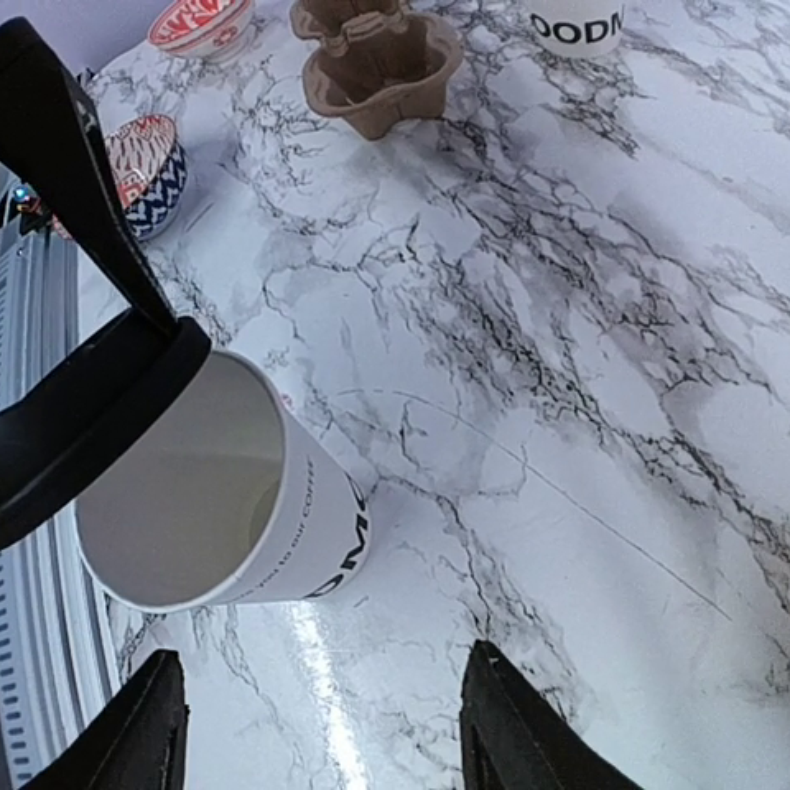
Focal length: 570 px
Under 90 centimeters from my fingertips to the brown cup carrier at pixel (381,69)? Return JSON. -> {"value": true}
